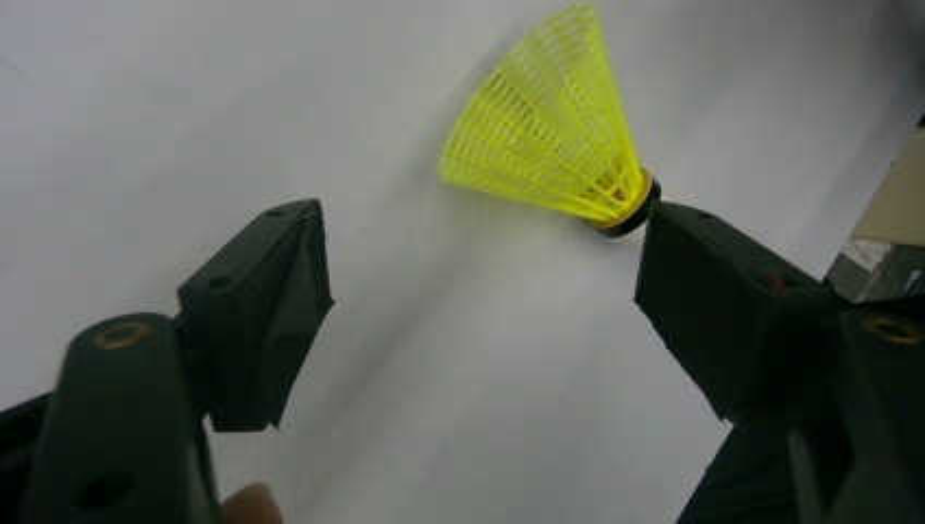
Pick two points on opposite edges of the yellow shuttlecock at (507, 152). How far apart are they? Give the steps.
Real size ≈ 6.0 cm
Opposite edges: (444, 176), (621, 111)
Apparent size = √((621 - 444)² + (176 - 111)²) = 189 px
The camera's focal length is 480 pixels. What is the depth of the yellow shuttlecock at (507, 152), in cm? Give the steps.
Distance from the camera = focal length · real size / apparent size = 480 · 6.0 / 189 = 15.2 cm
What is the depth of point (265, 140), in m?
0.16
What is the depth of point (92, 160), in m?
0.14
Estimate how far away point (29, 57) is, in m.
0.14
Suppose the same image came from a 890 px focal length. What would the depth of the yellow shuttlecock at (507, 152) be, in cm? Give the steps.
Distance from the camera = focal length · real size / apparent size = 890 · 6.0 / 189 = 28.3 cm
